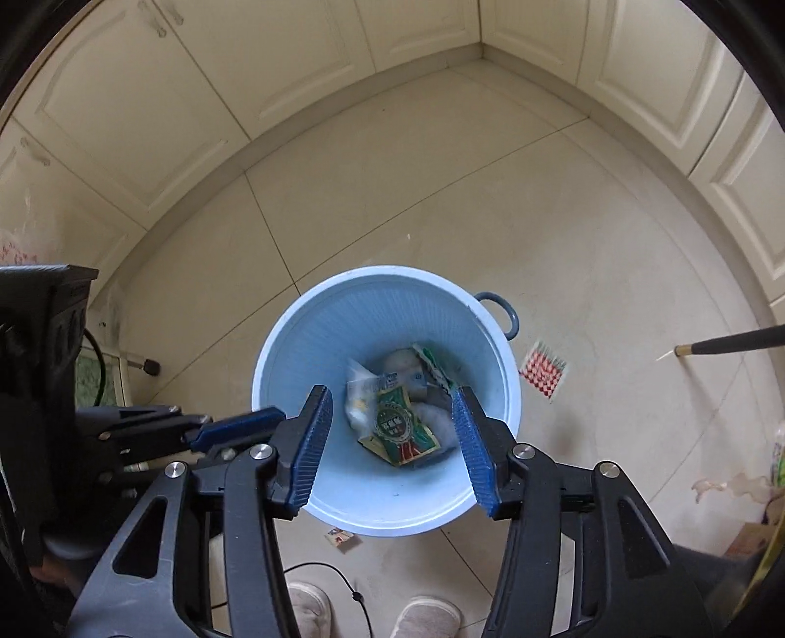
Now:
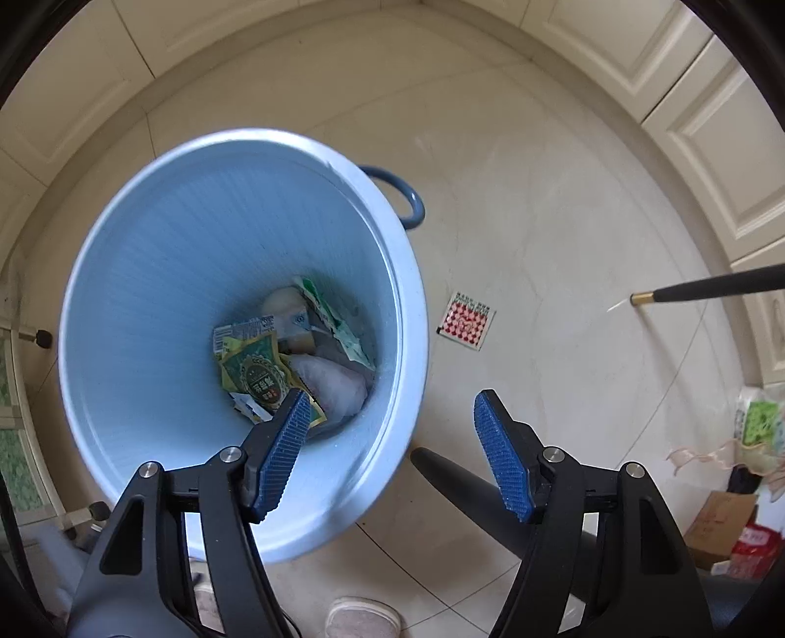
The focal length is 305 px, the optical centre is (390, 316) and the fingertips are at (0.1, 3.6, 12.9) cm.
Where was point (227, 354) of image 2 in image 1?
[362, 400]
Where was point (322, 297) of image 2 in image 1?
[437, 362]
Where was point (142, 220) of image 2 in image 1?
[318, 315]
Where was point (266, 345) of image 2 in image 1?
[398, 394]
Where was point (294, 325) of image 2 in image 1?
[414, 381]
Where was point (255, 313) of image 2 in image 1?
[380, 370]
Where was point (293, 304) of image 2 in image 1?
[411, 364]
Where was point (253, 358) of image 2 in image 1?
[386, 404]
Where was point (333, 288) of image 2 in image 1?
[443, 354]
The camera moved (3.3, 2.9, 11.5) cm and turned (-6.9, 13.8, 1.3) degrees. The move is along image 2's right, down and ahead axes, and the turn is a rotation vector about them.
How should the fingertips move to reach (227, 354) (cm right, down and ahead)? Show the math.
In image 1: (362, 400)
Lens distortion: too large to triangulate
Estimated depth ~ 27.4 cm
Right of the camera ~ -16.3 cm
Down from the camera ~ 3.8 cm
Offset = (right, down, depth) - fingertips = (-16.3, 3.8, 27.4) - (0.1, 3.6, 12.9) = (-16.4, 0.2, 14.5) cm
Is that point where the fingertips would close? no
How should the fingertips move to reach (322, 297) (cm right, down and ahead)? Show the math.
In image 1: (437, 362)
Lens distortion: too large to triangulate
Estimated depth ~ 29.2 cm
Right of the camera = (x - centre x) * depth / focal length = (322 - 390) * 29.2 / 305 = -6.5 cm
Down from the camera = (y - centre y) * depth / focal length = (297 - 316) * 29.2 / 305 = -1.8 cm
Offset = (right, down, depth) - fingertips = (-6.5, -1.8, 29.2) - (0.1, 3.6, 12.9) = (-6.6, -5.4, 16.3) cm
Is that point where the fingertips would close? no
